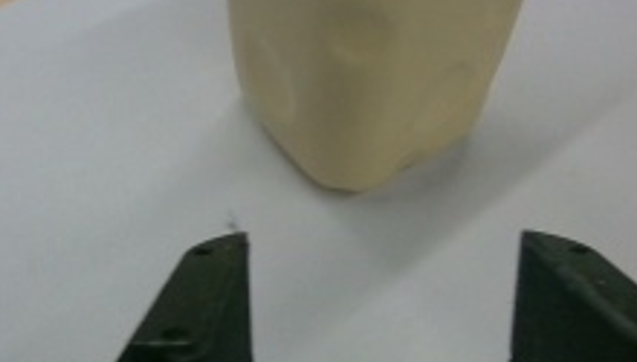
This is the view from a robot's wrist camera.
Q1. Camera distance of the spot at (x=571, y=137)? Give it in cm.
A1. roughly 27.4 centimetres

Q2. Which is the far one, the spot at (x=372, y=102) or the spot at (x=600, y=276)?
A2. the spot at (x=372, y=102)

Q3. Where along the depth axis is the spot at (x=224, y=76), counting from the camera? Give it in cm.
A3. roughly 29.0 centimetres

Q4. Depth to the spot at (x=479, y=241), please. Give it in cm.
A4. roughly 24.0 centimetres

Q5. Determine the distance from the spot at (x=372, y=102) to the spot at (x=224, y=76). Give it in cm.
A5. roughly 11.1 centimetres

